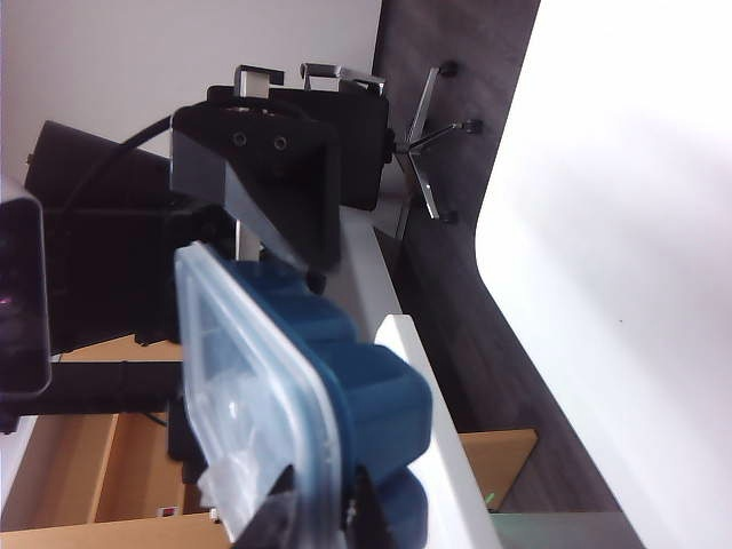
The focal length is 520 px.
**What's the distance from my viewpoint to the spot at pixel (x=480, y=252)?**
19.9 inches

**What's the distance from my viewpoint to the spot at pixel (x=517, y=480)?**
66.5 inches

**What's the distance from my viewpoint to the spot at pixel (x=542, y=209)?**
15.8 inches

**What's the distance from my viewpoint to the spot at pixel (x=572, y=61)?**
14.5 inches

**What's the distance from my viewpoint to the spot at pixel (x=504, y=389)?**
69.6 inches

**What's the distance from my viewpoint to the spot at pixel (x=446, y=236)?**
88.2 inches

